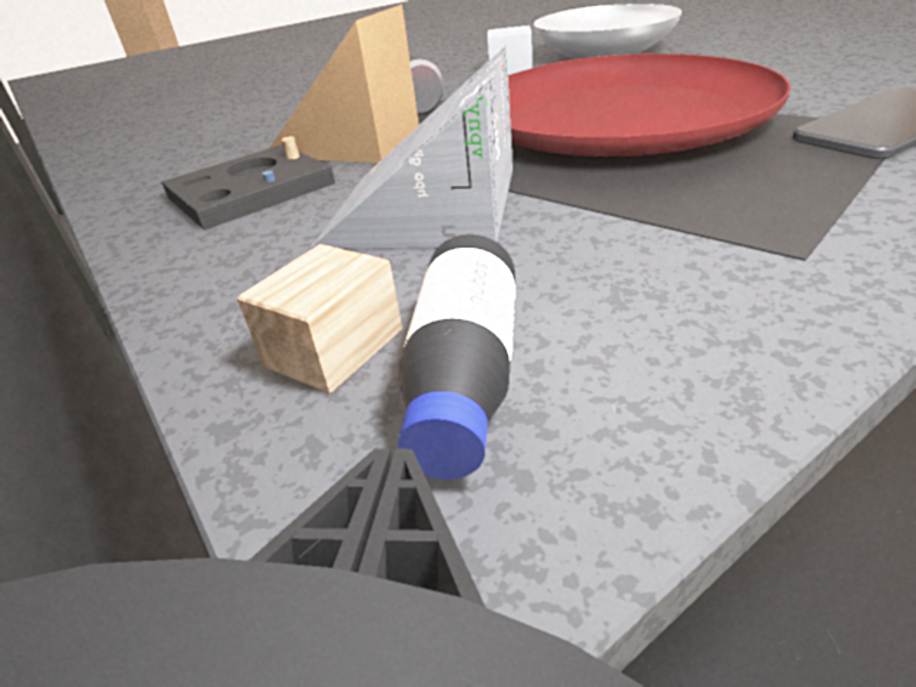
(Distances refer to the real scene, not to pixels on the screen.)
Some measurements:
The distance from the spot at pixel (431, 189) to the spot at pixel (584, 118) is 26 cm.
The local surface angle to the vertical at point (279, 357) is 0°.
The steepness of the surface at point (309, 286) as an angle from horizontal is 0°.
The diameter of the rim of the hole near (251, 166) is 4 cm.
